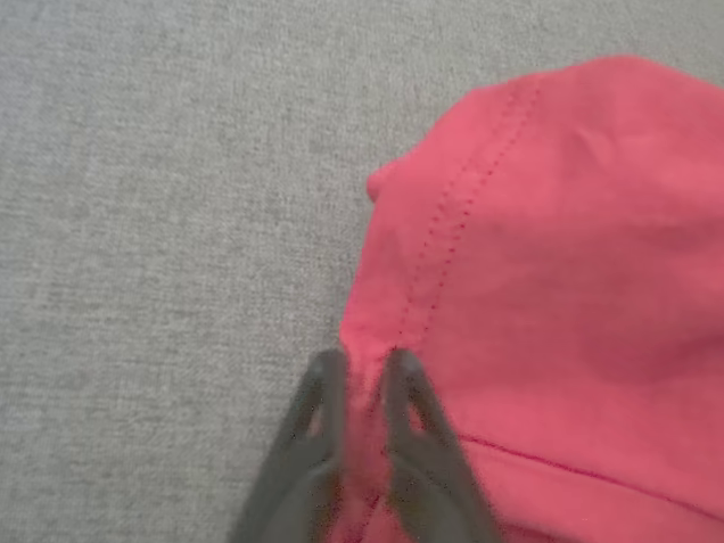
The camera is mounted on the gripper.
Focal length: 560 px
Point (50, 197) has a depth from the camera of 12.2 centimeters.
From the lens, point (281, 261) is about 12.9 centimeters away.
Looking at point (293, 501) and point (542, 39), the one further back is point (542, 39).
